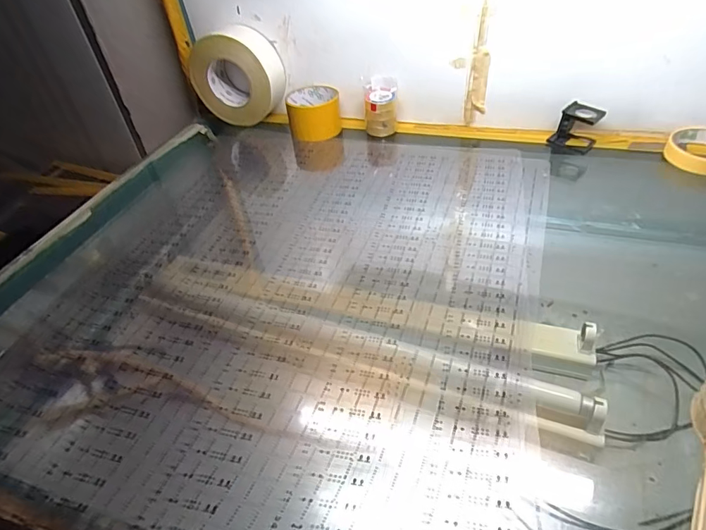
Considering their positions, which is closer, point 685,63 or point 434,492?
point 434,492

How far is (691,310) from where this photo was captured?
60.9cm

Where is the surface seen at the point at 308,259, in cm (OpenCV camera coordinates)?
(-4.8, -0.6, 47.2)

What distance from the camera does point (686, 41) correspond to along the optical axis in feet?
1.75

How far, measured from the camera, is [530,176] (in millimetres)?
560

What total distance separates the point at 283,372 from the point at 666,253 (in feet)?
2.10

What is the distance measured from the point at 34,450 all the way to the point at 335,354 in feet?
0.81

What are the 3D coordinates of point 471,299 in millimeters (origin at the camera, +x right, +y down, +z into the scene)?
(113, 33, 412)

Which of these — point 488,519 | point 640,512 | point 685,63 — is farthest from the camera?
point 685,63

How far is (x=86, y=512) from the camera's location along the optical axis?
296mm

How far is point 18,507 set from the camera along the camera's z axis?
309 mm

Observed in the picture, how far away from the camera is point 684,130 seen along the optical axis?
0.58 metres

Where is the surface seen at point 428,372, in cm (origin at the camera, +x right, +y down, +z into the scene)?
(6.3, 8.9, 35.7)

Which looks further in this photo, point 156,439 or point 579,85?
point 579,85

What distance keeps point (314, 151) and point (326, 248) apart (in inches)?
9.16

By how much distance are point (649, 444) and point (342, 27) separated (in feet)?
2.20

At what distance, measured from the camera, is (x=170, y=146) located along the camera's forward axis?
2.329 ft

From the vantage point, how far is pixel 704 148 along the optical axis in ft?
1.92

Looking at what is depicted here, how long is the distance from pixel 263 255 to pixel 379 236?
0.13m

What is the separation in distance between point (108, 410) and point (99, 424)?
1.2 centimetres

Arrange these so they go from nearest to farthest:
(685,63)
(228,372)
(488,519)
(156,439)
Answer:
1. (488,519)
2. (156,439)
3. (228,372)
4. (685,63)

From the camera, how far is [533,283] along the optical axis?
0.42 m

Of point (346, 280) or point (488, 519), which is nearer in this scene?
point (488, 519)
